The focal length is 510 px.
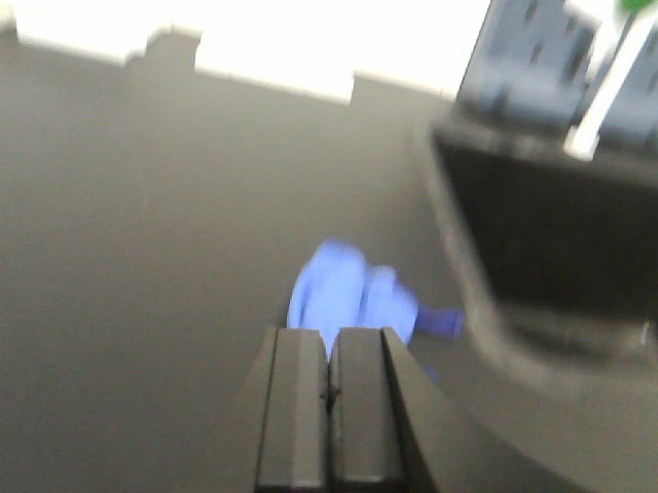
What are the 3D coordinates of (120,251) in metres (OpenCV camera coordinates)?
(-0.148, 0.016, 0.363)

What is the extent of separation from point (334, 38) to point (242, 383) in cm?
68.0

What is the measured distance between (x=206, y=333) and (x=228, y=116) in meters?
0.347

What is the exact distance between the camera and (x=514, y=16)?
0.780 meters

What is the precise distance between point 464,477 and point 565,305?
0.818 m

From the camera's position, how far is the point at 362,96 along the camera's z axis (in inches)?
29.91

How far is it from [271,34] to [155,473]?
28.61 inches

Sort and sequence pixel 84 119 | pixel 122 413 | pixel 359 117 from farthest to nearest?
pixel 359 117
pixel 84 119
pixel 122 413

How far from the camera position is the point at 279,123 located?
24.21 inches

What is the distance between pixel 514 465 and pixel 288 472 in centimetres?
3.2

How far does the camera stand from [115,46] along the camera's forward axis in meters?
0.630

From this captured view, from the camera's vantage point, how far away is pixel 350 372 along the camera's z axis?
10.1 cm

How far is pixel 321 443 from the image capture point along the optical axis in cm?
8.3

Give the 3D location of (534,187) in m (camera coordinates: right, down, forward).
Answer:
(0.298, -0.061, 0.745)

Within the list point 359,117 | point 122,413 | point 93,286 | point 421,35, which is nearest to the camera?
point 122,413

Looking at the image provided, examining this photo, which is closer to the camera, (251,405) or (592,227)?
(251,405)

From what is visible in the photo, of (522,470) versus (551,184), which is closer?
(522,470)

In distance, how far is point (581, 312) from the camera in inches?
30.57

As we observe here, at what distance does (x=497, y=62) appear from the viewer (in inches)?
32.50

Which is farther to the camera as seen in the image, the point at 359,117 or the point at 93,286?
the point at 359,117

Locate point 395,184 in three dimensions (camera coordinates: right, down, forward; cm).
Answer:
(7.1, -4.8, 54.9)

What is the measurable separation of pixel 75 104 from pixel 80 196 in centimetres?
18.4

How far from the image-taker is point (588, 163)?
2.402 feet
